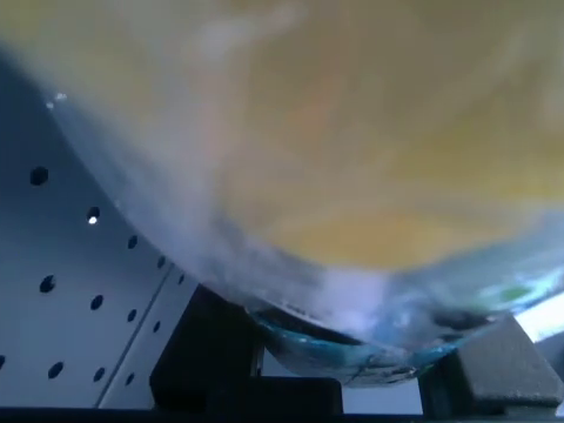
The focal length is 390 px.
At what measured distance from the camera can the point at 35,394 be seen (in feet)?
0.39

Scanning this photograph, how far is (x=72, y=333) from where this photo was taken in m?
0.12

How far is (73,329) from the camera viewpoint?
0.408 ft

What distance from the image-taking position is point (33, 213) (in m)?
0.10

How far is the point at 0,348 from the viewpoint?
0.338 ft
